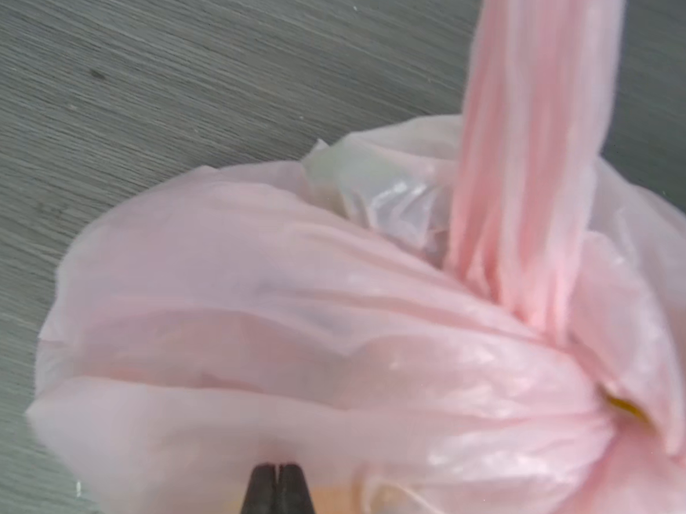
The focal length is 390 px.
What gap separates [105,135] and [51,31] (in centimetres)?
6.9

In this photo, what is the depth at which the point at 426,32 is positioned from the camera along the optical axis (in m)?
0.281

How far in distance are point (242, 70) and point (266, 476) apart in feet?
0.732

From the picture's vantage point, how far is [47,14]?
20.6 centimetres

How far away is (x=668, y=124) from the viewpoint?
1.069 feet

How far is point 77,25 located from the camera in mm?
211

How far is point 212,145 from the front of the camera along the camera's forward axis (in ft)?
0.734

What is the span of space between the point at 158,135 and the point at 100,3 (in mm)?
87

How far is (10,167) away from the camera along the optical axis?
187 mm

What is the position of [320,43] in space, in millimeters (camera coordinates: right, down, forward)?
(-16, -129, 256)

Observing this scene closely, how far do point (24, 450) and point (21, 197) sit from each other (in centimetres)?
12.5

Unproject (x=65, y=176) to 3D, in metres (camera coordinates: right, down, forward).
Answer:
(-0.156, -0.043, 0.195)

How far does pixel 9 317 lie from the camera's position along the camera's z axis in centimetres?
17.5

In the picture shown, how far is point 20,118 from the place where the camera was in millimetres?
192

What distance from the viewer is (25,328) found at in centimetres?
17.6

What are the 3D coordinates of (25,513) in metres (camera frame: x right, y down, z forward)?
(-0.156, 0.119, 0.164)
